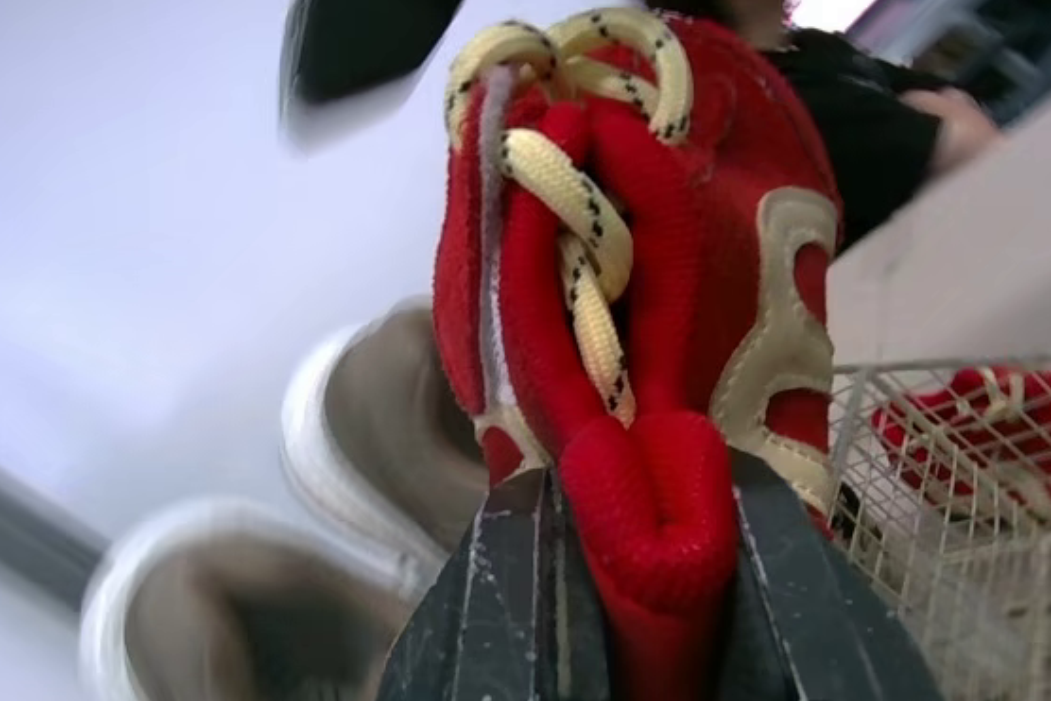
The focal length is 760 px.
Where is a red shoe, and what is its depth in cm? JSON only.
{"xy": [711, 350], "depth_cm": 9.3}
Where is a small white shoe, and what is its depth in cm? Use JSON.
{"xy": [237, 637], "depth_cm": 20.7}
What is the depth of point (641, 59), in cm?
10.1
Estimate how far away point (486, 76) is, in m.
0.093
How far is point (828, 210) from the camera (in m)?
0.120
